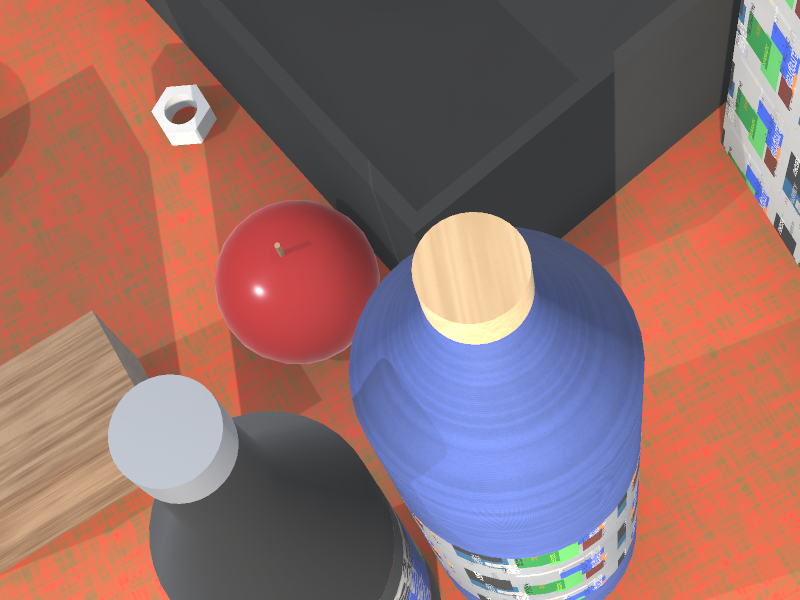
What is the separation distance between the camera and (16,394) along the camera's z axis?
0.651 metres

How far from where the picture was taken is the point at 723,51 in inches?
26.57

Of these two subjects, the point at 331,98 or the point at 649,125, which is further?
the point at 331,98

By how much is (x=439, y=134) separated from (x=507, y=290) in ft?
1.210

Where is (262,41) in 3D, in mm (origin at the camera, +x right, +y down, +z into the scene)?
(-69, -130, 770)

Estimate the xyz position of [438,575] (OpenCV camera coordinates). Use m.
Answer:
(0.017, 0.120, 0.669)

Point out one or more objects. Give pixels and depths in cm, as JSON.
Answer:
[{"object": "nut", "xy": [177, 102], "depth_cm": 76.0}]

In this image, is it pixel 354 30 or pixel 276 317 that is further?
pixel 354 30

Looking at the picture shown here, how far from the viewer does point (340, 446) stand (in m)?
0.494

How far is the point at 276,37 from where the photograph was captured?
0.770 meters

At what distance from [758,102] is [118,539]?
1.119 feet

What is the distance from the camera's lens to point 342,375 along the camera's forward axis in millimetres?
707

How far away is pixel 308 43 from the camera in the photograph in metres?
0.766

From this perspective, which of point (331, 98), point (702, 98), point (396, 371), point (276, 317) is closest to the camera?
point (396, 371)

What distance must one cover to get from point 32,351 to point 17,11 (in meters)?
0.228

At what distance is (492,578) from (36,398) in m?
0.218

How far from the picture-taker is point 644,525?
0.665 m

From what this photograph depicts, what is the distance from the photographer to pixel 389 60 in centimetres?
75.7
